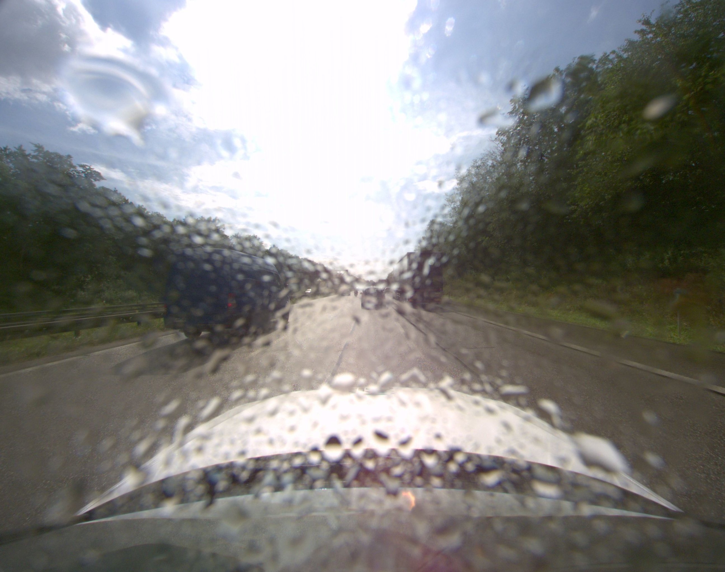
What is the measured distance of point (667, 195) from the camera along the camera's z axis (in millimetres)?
17041

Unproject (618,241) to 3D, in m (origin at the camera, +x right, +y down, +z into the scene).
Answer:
(15.61, -2.61, 16.84)

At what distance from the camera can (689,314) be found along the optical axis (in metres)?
9.38

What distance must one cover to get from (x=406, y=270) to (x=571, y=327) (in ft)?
36.4

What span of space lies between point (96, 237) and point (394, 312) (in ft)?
123

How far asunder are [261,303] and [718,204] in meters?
21.7

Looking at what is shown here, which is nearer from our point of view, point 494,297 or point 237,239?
point 494,297

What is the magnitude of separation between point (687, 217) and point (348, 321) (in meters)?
18.5

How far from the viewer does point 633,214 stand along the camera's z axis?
17.2 meters

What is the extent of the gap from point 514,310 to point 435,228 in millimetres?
38155

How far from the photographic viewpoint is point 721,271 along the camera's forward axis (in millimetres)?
9900

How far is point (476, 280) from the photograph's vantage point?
105ft

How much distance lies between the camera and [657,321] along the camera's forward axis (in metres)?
10.1

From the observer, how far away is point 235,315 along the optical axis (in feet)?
24.0

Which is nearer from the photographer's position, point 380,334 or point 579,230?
point 380,334

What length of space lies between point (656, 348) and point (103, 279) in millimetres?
47396

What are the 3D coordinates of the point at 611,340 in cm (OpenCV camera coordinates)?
(635, 145, 705)

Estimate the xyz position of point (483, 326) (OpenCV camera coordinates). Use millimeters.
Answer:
(4259, 1514, 9985)

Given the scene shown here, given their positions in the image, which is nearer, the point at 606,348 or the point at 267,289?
the point at 606,348

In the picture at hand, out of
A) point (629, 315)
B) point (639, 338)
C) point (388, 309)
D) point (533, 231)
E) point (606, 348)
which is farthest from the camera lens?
point (533, 231)

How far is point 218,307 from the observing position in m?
6.78

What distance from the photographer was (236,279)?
7558 mm

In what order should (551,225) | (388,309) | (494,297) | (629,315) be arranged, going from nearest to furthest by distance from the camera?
1. (629,315)
2. (388,309)
3. (551,225)
4. (494,297)
